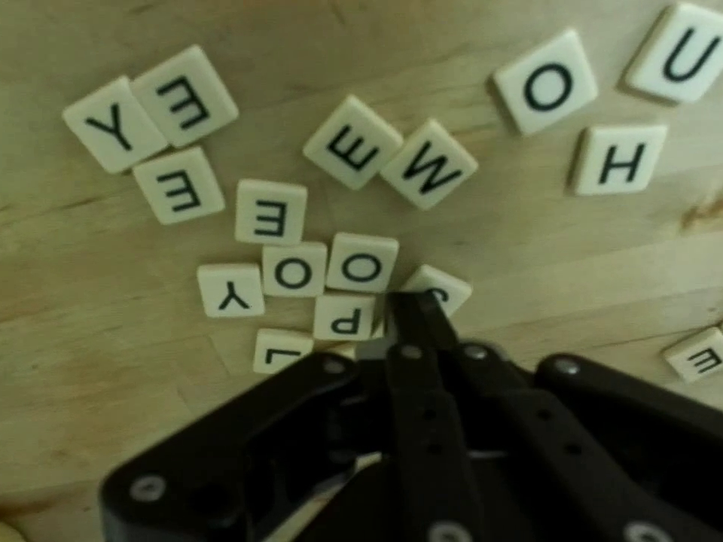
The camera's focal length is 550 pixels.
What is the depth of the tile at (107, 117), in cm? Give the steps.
Actual size: about 1.9 cm
Edge pixels: (92, 93), (136, 163)
Size in the image = sqrt((136 - 92)^2 + (163 - 93)^2) = 83 px
Distance = focal length * actual size / size in the image = 550 * 1.9 / 83 = 12.6 cm
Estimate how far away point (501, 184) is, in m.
0.15
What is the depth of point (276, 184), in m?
0.14
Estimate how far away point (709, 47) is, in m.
0.12
